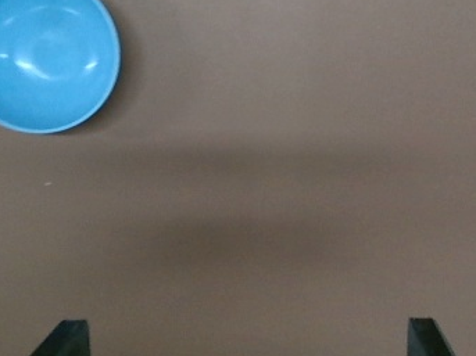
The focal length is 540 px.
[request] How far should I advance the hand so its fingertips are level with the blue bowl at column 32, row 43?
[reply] 31.5 centimetres
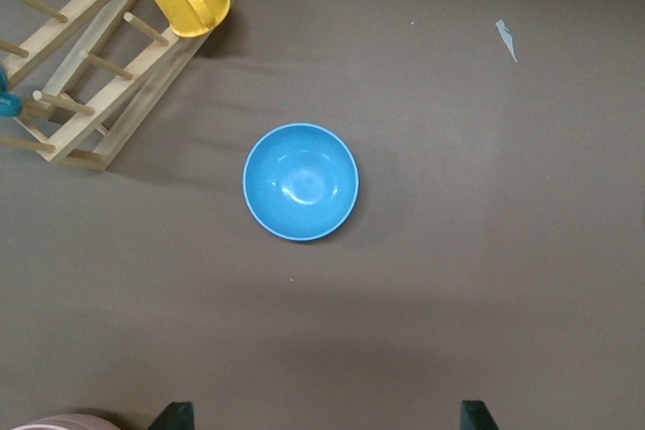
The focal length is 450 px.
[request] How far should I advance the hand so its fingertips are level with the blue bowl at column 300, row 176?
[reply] 40.1 centimetres
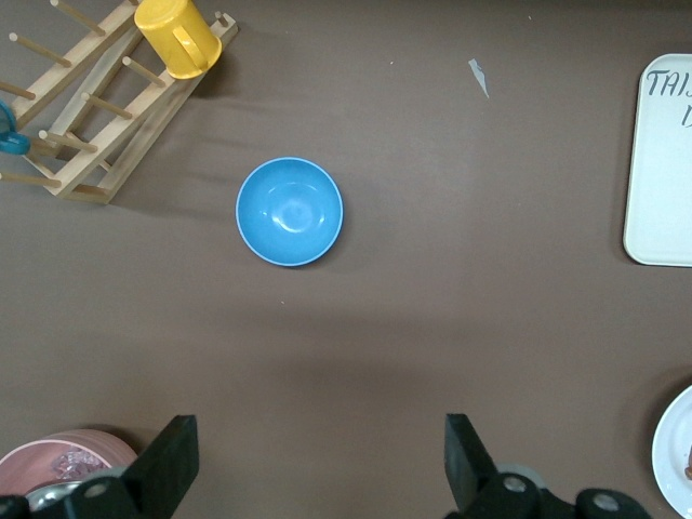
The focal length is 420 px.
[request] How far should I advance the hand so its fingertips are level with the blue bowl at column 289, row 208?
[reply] 40.2 centimetres
